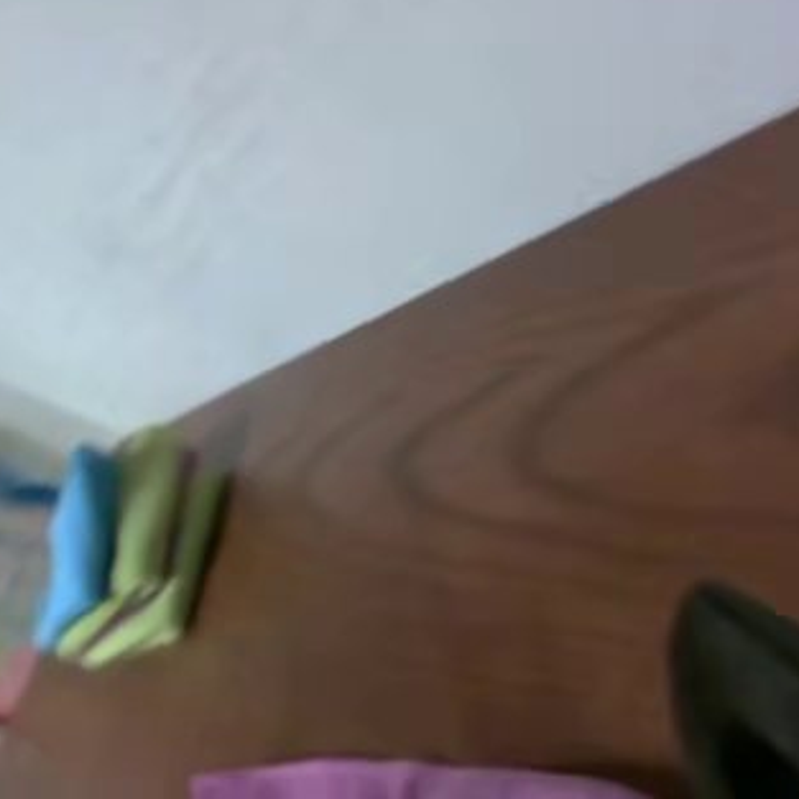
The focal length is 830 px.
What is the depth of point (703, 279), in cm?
27.0
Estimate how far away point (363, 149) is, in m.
0.419
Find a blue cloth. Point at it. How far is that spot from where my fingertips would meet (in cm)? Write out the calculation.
Where the fingertips would meet: at (276, 640), depth ≈ 9.5 cm
Blue cloth: at (85, 516), depth ≈ 58.7 cm
Forward = object depth - fingertip depth = 58.7 - 9.5 = 49.2 cm
Right of the fingertips ≈ -13.6 cm
Down from the fingertips ≈ 9.4 cm
Distance = √(forward² + right² + down²) = √(49.2² + (-13.6)² + 9.4²) = 51.9 cm
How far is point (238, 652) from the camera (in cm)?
46.2
